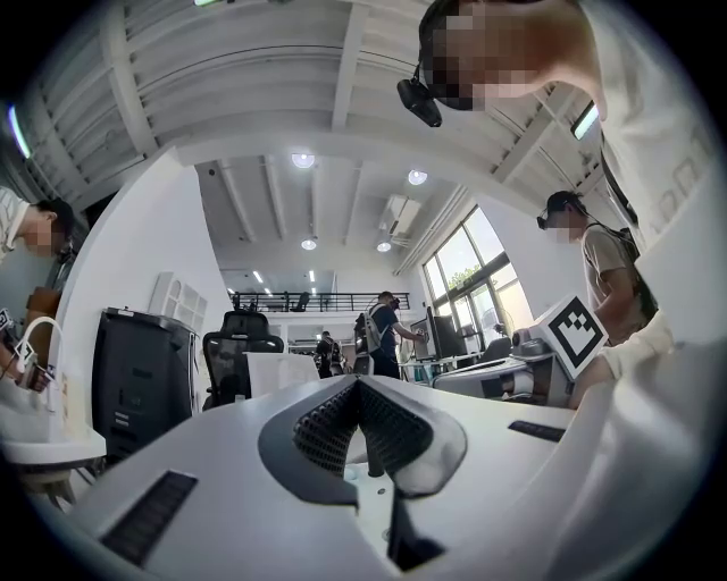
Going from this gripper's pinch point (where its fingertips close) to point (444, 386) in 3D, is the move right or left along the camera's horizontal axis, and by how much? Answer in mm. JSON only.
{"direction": "right", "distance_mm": 85}

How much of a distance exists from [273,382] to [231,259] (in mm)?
7334

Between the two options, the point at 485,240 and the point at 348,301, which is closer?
the point at 485,240

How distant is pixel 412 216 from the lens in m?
5.393

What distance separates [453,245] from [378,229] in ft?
10.001

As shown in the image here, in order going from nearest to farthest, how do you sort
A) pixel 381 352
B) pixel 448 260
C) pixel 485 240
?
1. pixel 381 352
2. pixel 485 240
3. pixel 448 260

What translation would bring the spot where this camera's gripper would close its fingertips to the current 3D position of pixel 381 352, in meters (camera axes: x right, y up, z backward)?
(0.220, -0.631, -1.679)

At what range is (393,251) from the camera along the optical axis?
7736 millimetres

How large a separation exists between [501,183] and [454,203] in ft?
11.175

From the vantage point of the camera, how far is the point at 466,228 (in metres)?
4.682

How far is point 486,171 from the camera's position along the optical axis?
1.512 metres

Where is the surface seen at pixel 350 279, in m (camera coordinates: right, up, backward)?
(-0.409, 0.422, -7.180)

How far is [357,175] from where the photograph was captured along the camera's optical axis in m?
4.784

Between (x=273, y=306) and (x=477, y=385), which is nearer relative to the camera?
(x=477, y=385)

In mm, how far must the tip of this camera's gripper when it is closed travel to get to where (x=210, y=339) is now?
1228

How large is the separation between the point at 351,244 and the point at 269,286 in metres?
3.997

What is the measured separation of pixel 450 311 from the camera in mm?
5496

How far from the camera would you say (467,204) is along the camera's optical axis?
14.534 feet

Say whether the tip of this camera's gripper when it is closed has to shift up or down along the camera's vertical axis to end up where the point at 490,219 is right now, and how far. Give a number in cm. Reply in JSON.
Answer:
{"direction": "up", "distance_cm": 186.6}

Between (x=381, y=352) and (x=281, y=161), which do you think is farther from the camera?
(x=281, y=161)

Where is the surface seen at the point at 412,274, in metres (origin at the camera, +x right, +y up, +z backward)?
(2.260, 0.672, -7.119)

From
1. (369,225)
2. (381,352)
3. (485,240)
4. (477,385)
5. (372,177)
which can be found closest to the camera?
(477,385)

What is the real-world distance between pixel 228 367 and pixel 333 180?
18.511ft

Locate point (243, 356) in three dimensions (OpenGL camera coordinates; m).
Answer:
(-0.730, -0.424, -0.913)

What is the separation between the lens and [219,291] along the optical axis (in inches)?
121.15

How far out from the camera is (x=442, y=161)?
4.291ft

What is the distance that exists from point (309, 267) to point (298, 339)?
3036 mm
